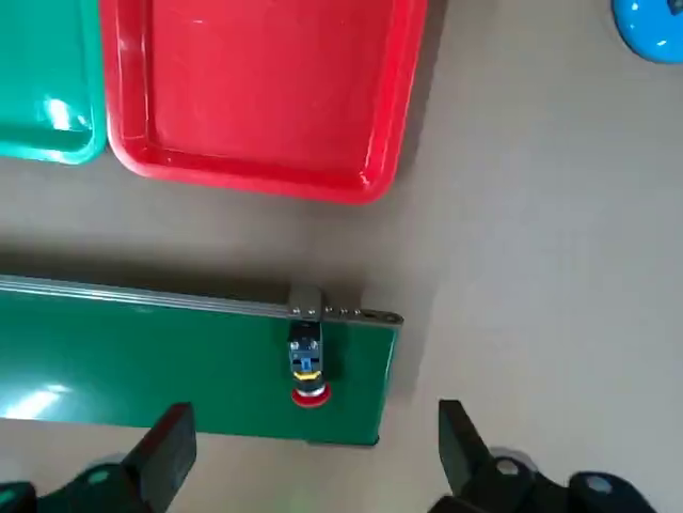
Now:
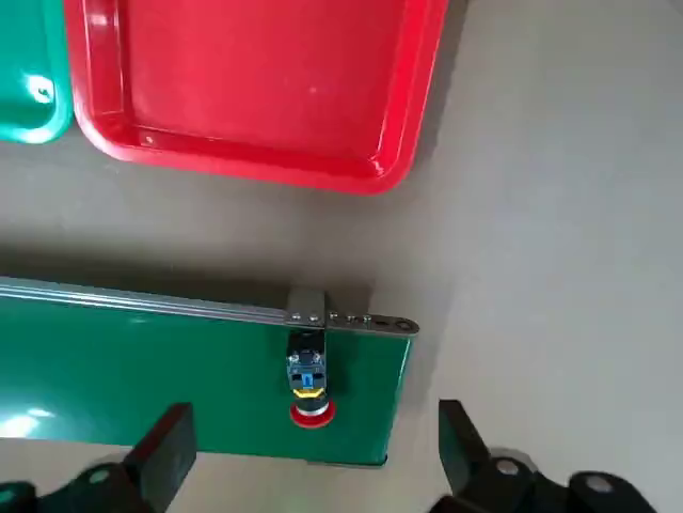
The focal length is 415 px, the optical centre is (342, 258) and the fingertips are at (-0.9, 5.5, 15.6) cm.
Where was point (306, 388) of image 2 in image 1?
[305, 371]
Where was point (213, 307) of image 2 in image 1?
[223, 303]
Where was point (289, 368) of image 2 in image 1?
[291, 353]
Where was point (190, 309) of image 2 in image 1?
[201, 304]
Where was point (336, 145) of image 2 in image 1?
[329, 163]
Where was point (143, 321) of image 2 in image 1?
[158, 314]
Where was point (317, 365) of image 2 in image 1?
[314, 351]
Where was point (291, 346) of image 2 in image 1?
[292, 335]
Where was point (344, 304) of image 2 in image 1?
[338, 299]
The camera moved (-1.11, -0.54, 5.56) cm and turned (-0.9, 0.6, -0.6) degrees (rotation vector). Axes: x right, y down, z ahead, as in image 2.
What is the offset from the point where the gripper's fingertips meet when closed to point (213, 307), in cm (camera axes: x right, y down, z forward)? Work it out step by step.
Match in image 1: (223, 303)
Lens distortion: small
Corrected for the turn = (223, 303) rotated by (0.9, -0.6, 0.6) degrees = (218, 295)
Shift in y = 295 - 307 = -12 px
Pixels from centre = 295 - 258 = 37 px
Depth = (focal length × move down - pixels from centre × move ahead) / shift = (415 × (-0.54) - 37 × 5.56) / (-12) = (-224.1 - 205.72) / (-12) = -429.82 / (-12) = 35.8 cm
Right of the camera = (x - centre x) × depth / focal length = (213 - 342) × 35.8 / 415 = -11.1 cm
Down from the camera = (y - centre y) × depth / focal length = (307 - 258) × 35.8 / 415 = 4.2 cm
Offset = (right, down, depth) - fingertips = (-11.1, 4.2, 35.8) - (-0.9, 5.5, 15.6) = (-10.2, -1.3, 20.2) cm
Between the fingers? no
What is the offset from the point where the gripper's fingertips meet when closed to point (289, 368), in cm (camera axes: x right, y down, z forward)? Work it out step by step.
Match in image 1: (291, 353)
Lens distortion: small
Corrected for the turn = (291, 353) rotated by (0.9, -0.6, 0.6) degrees = (286, 346)
Shift in y = 346 - 368 = -22 px
Pixels from centre = 346 - 258 = 88 px
Depth = (focal length × move down - pixels from centre × move ahead) / shift = (415 × (-0.54) - 88 × 5.56) / (-22) = (-224.1 - 489.28) / (-22) = -713.38 / (-22) = 32.4 cm
Right of the camera = (x - centre x) × depth / focal length = (289 - 342) × 32.4 / 415 = -4.1 cm
Down from the camera = (y - centre y) × depth / focal length = (368 - 258) × 32.4 / 415 = 8.6 cm
Offset = (right, down, depth) - fingertips = (-4.1, 8.6, 32.4) - (-0.9, 5.5, 15.6) = (-3.2, 3.1, 16.8) cm
Between the fingers? no
